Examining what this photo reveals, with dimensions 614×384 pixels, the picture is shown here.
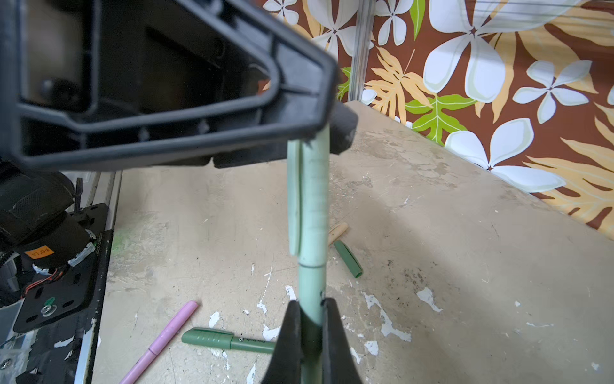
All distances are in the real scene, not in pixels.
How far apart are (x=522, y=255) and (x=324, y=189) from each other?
1.342 feet

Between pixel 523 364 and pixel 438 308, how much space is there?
86 mm

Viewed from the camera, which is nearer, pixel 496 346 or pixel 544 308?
pixel 496 346

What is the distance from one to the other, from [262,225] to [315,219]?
1.000ft

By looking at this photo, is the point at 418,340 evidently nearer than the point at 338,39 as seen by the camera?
Yes

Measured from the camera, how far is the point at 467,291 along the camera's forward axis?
0.942ft

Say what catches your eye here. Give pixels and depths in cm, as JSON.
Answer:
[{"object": "loose dark green cap", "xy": [349, 259], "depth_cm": 31.0}, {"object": "beige cap", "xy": [339, 231], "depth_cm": 34.5}, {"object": "mint-green pen", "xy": [311, 282], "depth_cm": 8.3}]

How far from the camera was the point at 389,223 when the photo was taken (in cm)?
37.0

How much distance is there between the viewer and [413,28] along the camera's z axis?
0.554 meters

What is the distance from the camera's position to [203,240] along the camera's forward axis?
35.2 centimetres

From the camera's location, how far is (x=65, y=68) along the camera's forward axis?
0.054 meters

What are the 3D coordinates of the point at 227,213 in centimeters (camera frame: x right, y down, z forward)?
(-14.3, 3.9, 39.2)

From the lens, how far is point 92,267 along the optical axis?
0.312 m

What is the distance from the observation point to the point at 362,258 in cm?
32.3

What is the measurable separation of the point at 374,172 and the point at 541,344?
0.323 metres

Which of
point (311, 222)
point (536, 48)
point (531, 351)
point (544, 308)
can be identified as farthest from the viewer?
point (536, 48)

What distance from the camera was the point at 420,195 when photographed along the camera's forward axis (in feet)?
1.367

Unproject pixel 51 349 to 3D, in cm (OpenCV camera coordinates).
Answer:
(-29.4, 17.1, 24.8)
